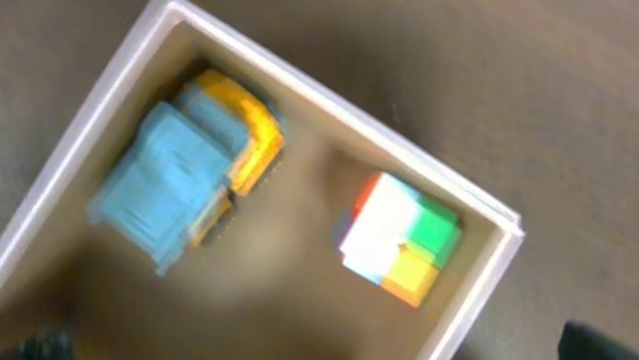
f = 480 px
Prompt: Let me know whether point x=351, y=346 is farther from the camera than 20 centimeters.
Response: yes

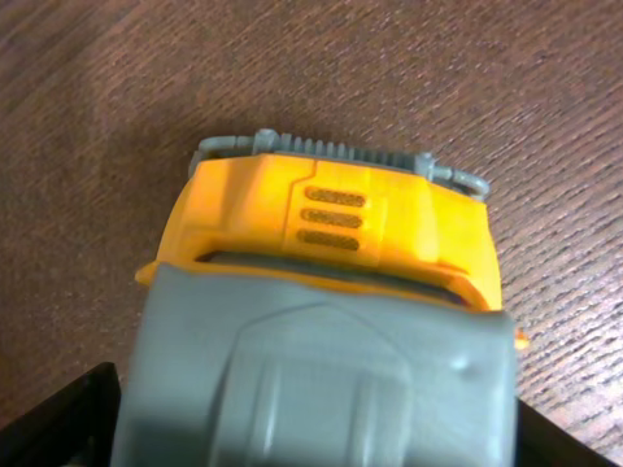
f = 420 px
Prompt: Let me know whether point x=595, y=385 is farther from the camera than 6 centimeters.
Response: yes

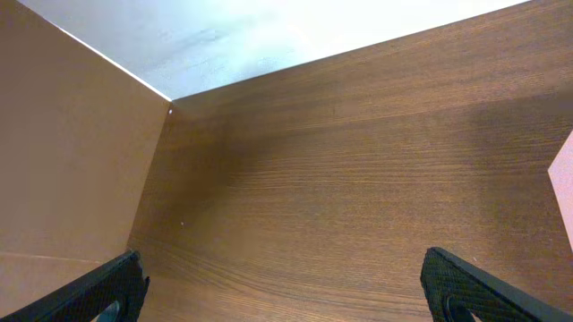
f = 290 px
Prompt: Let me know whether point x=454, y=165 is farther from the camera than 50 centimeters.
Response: no

